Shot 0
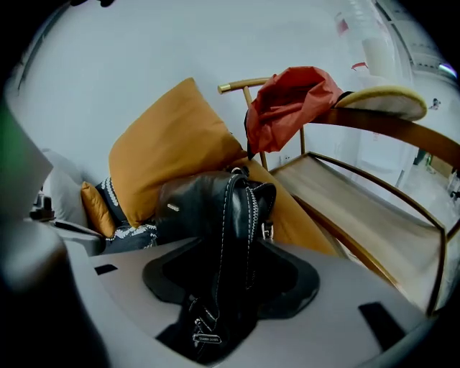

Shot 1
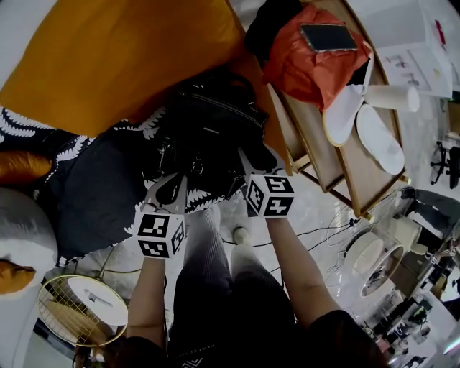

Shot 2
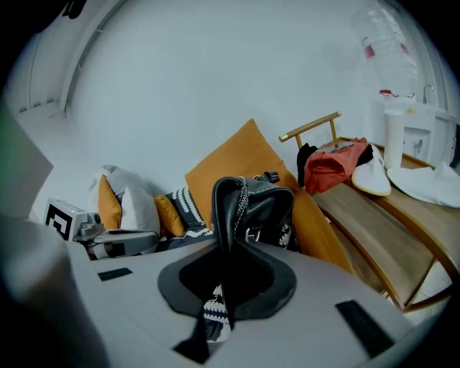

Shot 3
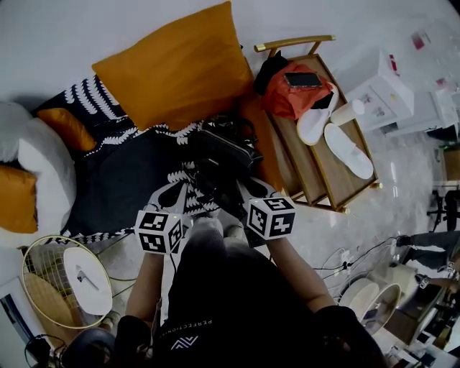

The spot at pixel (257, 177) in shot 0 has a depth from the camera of 233 mm.
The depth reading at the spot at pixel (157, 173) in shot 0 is 262 mm.
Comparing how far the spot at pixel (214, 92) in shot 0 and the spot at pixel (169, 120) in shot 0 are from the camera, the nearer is the spot at pixel (169, 120) in shot 0.
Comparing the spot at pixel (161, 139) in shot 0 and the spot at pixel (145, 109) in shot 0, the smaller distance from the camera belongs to the spot at pixel (161, 139) in shot 0.
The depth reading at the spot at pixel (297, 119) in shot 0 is 123 mm.
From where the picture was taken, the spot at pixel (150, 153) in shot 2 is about 641 mm away.
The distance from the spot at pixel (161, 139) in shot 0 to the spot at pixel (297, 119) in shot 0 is 324 mm.
